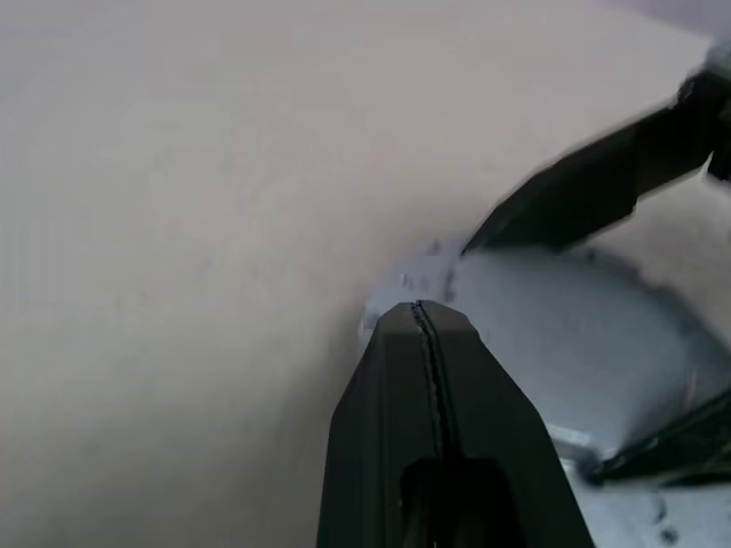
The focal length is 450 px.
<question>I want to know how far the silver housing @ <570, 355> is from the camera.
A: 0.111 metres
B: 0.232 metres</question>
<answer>A</answer>
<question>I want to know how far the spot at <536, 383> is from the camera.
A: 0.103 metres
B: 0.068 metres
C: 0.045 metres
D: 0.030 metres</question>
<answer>A</answer>
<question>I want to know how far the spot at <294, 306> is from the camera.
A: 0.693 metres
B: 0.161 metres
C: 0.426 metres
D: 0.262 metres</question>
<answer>B</answer>
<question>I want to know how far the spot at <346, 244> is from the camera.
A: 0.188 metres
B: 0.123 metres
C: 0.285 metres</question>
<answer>A</answer>
